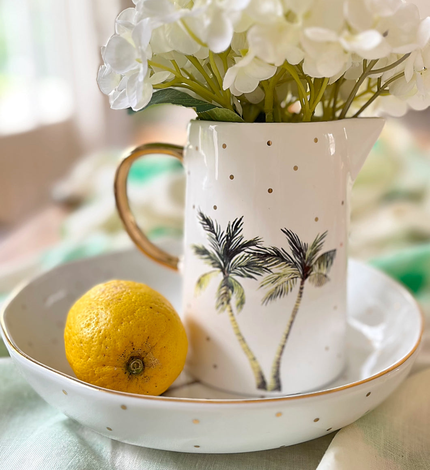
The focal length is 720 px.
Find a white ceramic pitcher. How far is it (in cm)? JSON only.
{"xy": [263, 249], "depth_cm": 42.4}
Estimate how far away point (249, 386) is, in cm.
45.2
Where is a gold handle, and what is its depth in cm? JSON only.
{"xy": [125, 206], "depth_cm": 52.6}
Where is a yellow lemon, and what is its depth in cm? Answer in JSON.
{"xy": [125, 339], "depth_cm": 40.6}
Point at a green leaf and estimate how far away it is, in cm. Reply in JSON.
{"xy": [195, 104], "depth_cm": 41.2}
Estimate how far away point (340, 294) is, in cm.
45.8
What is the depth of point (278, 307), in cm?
43.6
